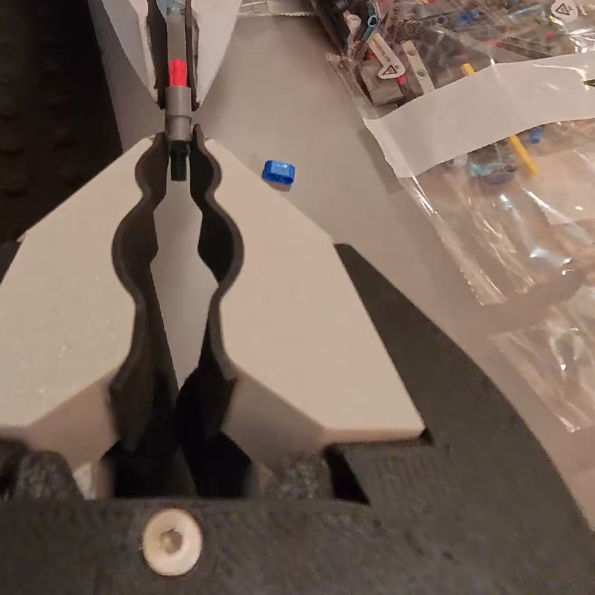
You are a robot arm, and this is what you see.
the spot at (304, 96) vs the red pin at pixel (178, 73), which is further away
the spot at (304, 96)
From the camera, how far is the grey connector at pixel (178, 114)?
about 13.2 cm
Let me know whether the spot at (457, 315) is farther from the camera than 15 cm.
yes
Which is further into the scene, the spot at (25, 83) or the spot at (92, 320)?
the spot at (25, 83)
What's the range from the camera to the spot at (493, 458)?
about 7.3 cm
